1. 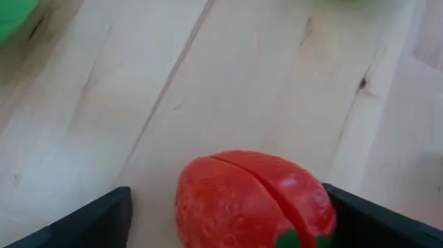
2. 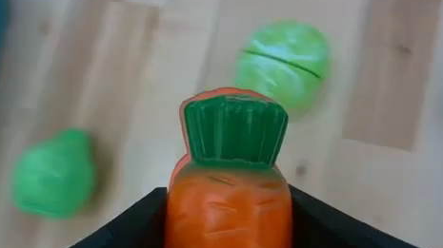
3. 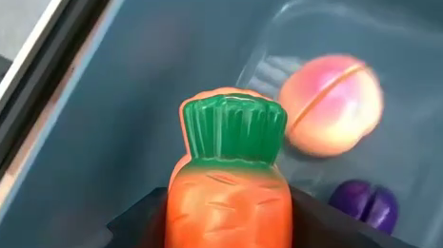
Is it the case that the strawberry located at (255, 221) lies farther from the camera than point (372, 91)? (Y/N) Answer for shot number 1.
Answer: N
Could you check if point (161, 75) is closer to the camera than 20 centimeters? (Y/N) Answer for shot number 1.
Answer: Y
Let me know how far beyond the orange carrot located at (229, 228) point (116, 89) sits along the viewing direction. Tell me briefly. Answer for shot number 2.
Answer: Estimated 15 centimeters.
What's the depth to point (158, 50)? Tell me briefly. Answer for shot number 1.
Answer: Around 13 centimeters.
